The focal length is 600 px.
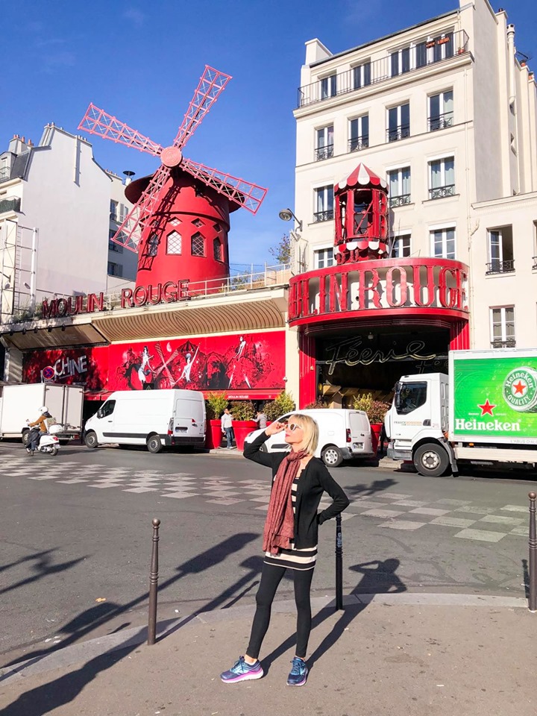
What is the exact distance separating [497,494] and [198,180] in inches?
912

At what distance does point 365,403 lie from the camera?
19.8 m

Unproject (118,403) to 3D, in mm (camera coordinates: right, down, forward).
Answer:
(-5257, 1586, 21250)

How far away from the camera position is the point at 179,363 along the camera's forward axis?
27.2 metres

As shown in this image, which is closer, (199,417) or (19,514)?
(19,514)

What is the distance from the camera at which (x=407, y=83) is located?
21.7m

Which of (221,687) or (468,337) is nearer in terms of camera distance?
(221,687)

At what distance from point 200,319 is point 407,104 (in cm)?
1168

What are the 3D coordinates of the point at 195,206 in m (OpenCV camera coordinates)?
(-3.58, -7.35, 29.44)

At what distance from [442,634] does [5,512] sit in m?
6.63

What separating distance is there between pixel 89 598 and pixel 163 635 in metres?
1.26

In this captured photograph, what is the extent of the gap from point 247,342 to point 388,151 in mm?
9063

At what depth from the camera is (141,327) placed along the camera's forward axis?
92.0 ft

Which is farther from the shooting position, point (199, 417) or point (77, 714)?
point (199, 417)

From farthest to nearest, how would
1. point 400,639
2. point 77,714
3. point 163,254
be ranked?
point 163,254, point 400,639, point 77,714

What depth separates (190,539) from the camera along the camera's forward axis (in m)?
7.05

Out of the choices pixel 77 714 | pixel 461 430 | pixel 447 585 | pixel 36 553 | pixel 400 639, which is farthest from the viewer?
pixel 461 430

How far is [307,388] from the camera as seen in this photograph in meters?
22.5

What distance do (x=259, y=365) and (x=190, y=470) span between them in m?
10.2

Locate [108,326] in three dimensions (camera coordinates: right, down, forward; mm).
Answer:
(-7687, -1523, 29047)

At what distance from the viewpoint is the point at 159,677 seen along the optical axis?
11.1 feet

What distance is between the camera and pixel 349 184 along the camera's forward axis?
2038 centimetres

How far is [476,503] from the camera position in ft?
32.3
